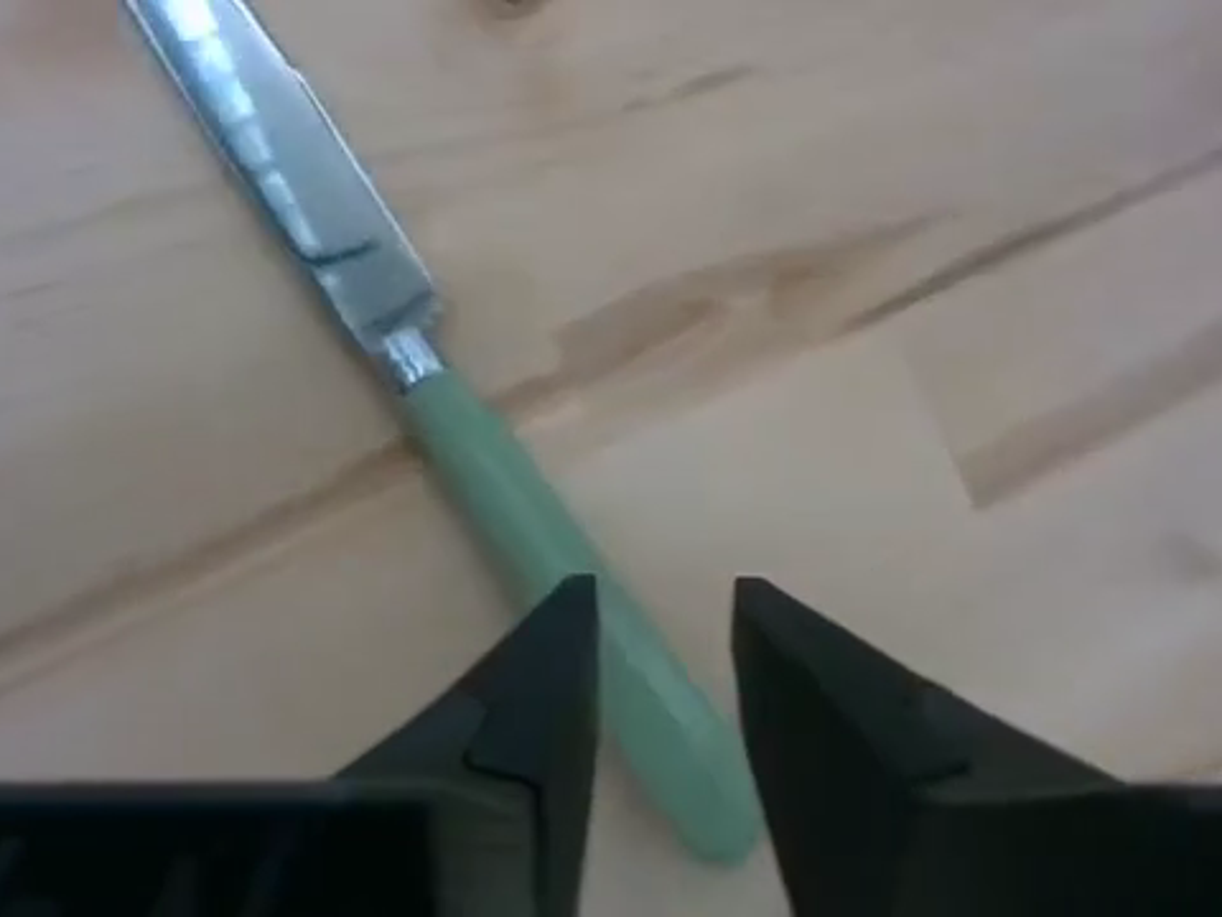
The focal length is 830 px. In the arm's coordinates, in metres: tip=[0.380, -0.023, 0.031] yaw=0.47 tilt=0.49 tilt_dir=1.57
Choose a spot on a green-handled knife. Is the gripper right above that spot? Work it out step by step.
Green-handled knife: at (255, 103)
Going straight down, the gripper lands at: (598, 592)
Error right in the picture ≈ -0.060 m
Error up in the picture ≈ 0.085 m
Picture right, in the arm's axes = (cos(yaw), sin(yaw)) = (cos(0.47), sin(0.47)) = (0.892, 0.453)
Picture up, in the arm's axes = (-sin(yaw), cos(yaw)) = (-0.453, 0.892)
Move = error right · picture right + error up · picture up = -0.060 · (0.892, 0.453) + 0.085 · (-0.453, 0.892) = (-0.092, 0.049) m
Goal = tip + move = (0.380, -0.023) + (-0.092, 0.049) = (0.288, 0.026) m
Length of the move = √((-0.092)² + 0.049²) = 0.104 m
Lined up (within 0.02 m)? 0.104 ≥ 0.02, so no
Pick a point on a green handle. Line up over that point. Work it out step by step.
Green handle: at (678, 739)
Going straight down, the gripper lands at: (598, 592)
Error right in the picture ≈ 0.013 m
Error up in the picture ≈ -0.026 m
Picture right, in the arm's axes = (cos(yaw), sin(yaw)) = (cos(0.47), sin(0.47)) = (0.892, 0.453)
Picture up, in the arm's axes = (-sin(yaw), cos(yaw)) = (-0.453, 0.892)
Move = error right · picture right + error up · picture up = 0.013 · (0.892, 0.453) + (-0.026) · (-0.453, 0.892) = (0.023, -0.017) m
Goal = tip + move = (0.380, -0.023) + (0.023, -0.017) = (0.403, -0.040) m
Length of the move = √(0.023² + (-0.017)²) = 0.029 m
Lined up before moving (within 0.02 m)? 0.029 ≥ 0.02, so no
